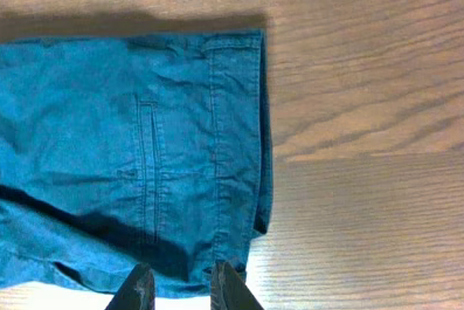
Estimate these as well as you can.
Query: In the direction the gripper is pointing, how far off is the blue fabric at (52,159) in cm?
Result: 25.4
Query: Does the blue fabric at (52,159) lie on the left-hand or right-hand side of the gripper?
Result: left
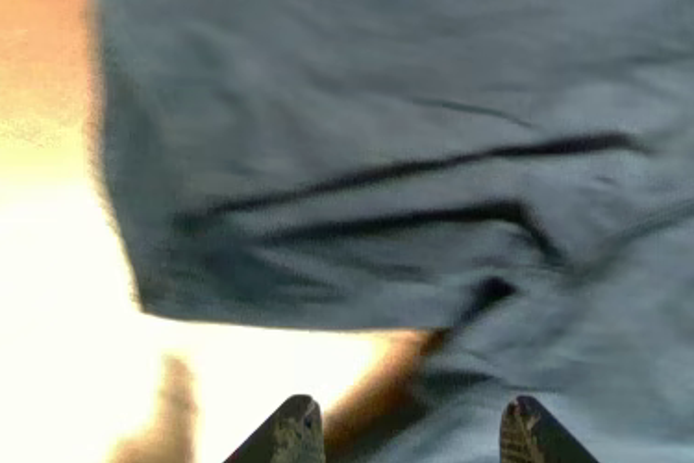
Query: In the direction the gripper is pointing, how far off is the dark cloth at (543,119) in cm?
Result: 27.7
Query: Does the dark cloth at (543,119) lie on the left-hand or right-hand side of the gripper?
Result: right
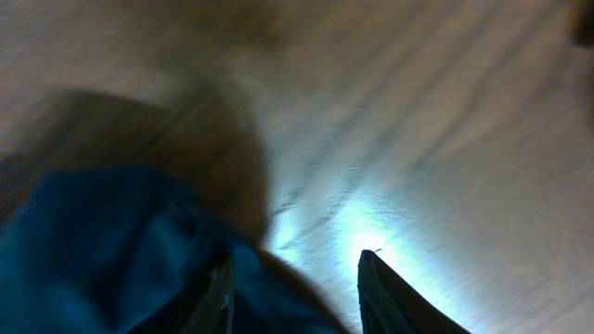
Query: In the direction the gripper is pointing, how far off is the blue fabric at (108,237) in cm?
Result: 4.4
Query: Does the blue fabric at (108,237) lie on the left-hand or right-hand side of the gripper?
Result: left
